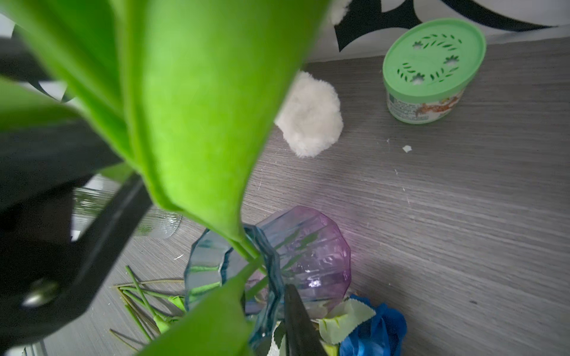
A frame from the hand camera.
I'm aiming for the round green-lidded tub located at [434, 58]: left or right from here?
I'm going with right.
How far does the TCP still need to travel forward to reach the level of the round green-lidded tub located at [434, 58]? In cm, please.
Estimated 12.6cm.
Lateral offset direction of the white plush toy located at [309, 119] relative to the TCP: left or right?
Right for the white plush toy located at [309, 119].
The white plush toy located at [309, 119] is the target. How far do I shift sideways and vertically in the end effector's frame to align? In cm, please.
To center the white plush toy located at [309, 119] on the tool axis, the gripper moves 3.1cm to the right and 5.2cm up.
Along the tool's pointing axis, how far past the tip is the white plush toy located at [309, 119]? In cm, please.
The white plush toy located at [309, 119] is 12.6cm ahead.
